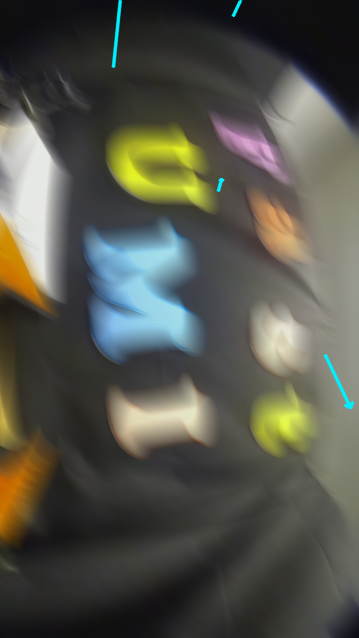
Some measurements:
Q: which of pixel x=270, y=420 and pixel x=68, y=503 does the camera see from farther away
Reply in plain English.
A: The farther one is pixel x=270, y=420.
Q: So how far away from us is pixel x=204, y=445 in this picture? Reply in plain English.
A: About 68.1 cm from the camera.
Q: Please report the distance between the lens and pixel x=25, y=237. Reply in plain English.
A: Estimated at 36.2 cm.
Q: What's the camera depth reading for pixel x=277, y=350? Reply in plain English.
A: Close to 75.1 cm.
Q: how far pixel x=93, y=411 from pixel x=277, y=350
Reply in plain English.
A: Around 70.4 cm.
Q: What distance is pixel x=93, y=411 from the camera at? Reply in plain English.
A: Somewhere near 59.7 cm.
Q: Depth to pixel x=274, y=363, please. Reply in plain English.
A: 74.8 cm, roughly.
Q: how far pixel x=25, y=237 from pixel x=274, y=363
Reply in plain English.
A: Best guess: 86.7 cm.
